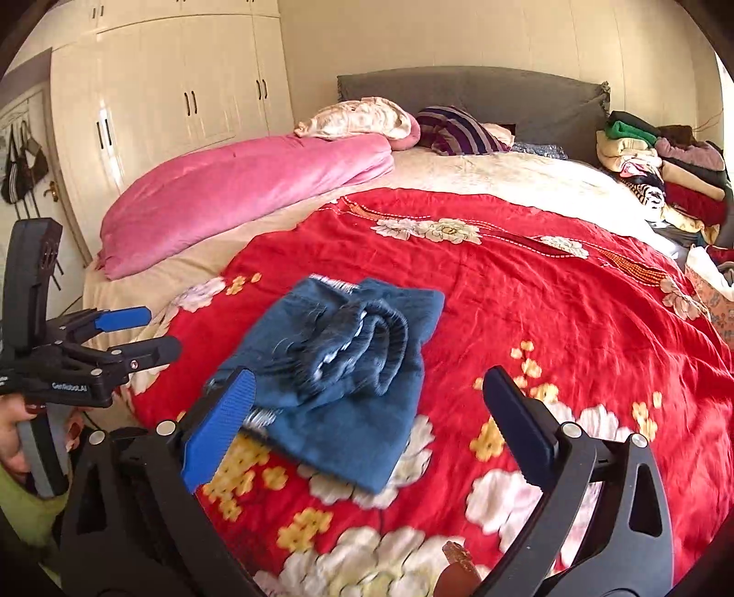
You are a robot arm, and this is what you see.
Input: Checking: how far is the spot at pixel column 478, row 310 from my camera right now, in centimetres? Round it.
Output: 32 cm
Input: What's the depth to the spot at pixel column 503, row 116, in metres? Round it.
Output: 1.50 m
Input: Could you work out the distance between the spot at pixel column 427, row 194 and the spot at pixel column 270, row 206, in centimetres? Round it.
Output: 44 cm
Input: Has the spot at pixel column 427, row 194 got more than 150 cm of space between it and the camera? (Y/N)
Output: N
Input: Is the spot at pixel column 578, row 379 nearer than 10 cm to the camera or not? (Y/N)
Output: N
